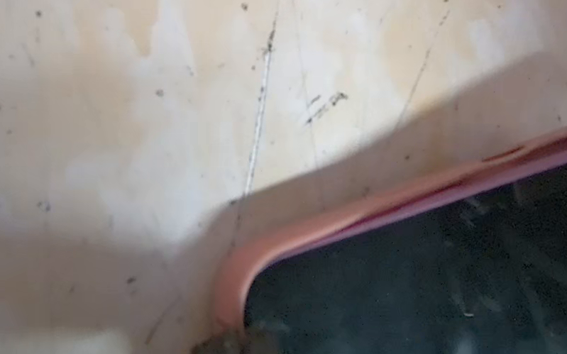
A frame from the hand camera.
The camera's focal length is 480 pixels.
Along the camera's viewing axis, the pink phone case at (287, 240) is 11.4 centimeters out.
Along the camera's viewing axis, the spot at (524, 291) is 13.6 centimeters out.
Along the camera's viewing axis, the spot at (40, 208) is 8.8 centimeters out.
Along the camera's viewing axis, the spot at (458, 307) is 12.9 centimeters out.
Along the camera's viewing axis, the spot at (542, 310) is 13.9 centimeters out.
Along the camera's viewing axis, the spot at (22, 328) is 8.9 centimeters out.
